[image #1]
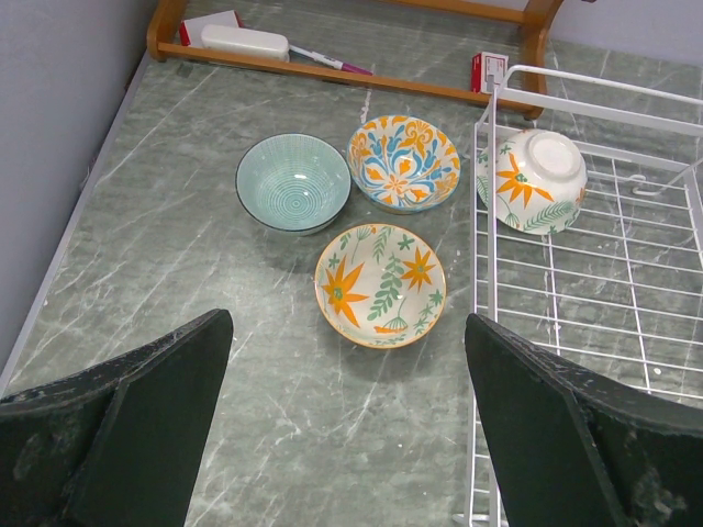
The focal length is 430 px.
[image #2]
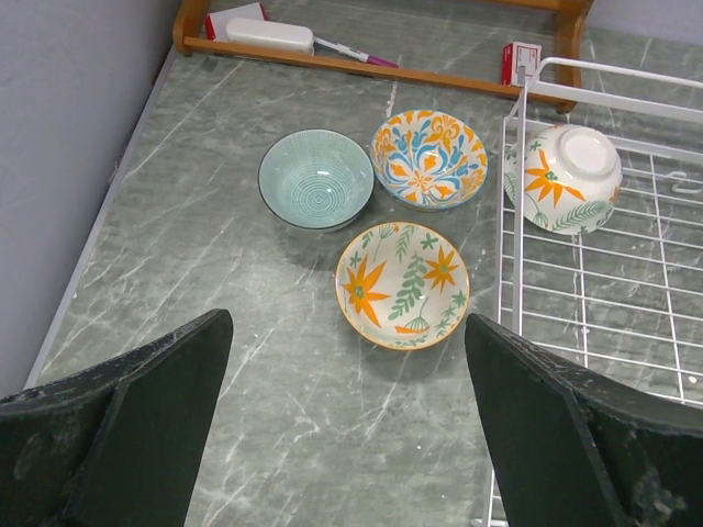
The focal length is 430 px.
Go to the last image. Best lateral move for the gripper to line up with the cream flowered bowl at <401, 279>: right.
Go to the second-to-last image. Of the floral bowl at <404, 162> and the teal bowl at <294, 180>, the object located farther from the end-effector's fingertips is the floral bowl.
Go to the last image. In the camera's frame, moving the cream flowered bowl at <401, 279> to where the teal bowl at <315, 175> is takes 87 millimetres to the left, 108 millimetres up and 13 millimetres forward.
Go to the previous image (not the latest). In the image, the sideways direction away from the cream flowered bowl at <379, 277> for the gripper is left.
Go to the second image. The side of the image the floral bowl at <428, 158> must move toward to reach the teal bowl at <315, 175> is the left.
